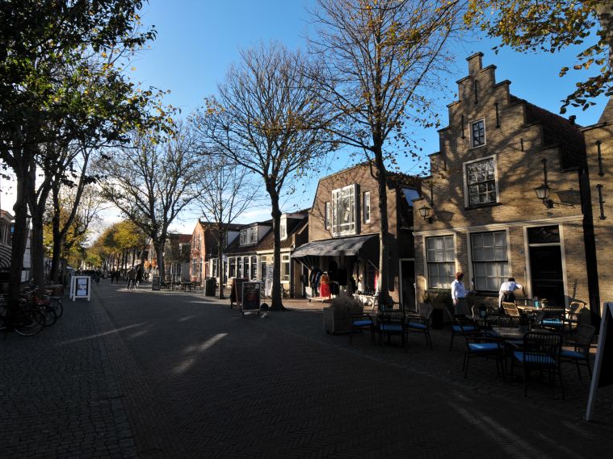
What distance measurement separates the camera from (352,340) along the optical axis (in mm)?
10371

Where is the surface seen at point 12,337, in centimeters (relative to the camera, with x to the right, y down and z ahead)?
(-799, 294, 1019)

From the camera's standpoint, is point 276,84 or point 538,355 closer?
point 538,355

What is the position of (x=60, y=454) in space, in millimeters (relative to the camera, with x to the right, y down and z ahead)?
(-2492, 2286, 3824)

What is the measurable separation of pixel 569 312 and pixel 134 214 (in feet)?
116

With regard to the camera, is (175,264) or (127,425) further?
(175,264)

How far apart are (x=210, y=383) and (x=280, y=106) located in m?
13.6

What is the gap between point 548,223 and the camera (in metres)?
12.2

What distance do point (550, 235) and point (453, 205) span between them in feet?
11.8

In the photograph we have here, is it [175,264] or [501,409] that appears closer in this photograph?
[501,409]

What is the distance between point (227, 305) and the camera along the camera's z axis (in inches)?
811

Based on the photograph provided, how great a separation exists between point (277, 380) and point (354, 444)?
2580 millimetres

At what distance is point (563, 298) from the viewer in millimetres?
11818

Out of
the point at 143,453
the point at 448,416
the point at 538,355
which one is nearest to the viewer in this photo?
the point at 143,453

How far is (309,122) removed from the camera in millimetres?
12966

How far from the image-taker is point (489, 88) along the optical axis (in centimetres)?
1422

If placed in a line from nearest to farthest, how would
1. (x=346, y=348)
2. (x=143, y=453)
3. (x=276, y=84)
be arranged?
(x=143, y=453)
(x=346, y=348)
(x=276, y=84)

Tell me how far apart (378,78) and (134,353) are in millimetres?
10466

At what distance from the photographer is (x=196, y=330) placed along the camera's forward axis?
1180 cm

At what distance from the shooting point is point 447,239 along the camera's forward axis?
15.4m

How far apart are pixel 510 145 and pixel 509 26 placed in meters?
5.73

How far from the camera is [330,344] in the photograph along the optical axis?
32.7ft

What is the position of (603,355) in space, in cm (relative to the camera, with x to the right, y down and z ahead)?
(371, 157, 495)
